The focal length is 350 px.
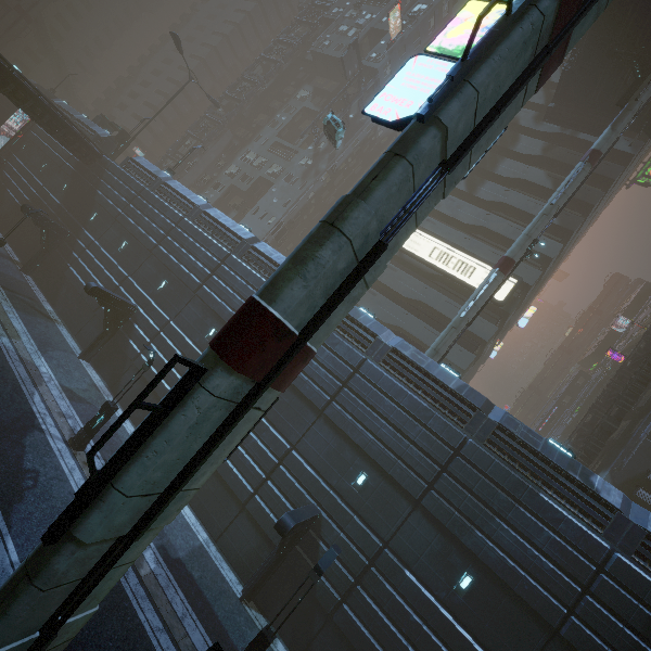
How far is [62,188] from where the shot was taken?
106 ft

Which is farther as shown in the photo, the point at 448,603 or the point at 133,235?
the point at 133,235

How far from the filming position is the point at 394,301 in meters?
32.9

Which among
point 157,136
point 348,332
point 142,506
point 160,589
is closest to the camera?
point 142,506

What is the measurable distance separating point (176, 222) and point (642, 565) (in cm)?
3129

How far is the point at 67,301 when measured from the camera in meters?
26.6

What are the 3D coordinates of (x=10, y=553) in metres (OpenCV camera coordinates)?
(-9.27, 6.71, 10.10)

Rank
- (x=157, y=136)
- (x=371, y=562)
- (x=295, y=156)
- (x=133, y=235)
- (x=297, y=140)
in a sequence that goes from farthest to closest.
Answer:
(x=157, y=136), (x=297, y=140), (x=295, y=156), (x=133, y=235), (x=371, y=562)

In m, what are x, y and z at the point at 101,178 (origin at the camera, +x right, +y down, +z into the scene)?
(-20.39, -13.38, 31.16)

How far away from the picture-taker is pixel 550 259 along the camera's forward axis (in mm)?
29241

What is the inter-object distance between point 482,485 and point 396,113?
14488mm

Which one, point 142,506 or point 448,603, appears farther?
point 448,603

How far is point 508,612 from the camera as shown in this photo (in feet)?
44.0

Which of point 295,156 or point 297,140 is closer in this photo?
point 295,156

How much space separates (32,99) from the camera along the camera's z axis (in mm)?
26653

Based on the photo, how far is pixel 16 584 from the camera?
17.2 feet

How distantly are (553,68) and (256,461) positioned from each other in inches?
730

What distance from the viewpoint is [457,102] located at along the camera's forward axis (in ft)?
20.2

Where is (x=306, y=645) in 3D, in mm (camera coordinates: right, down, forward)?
(-814, 13517, 14775)

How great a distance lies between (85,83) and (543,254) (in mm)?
93610

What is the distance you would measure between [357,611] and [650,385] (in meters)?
25.7

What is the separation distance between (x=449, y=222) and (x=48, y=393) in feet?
110

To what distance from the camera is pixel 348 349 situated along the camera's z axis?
61.2 ft
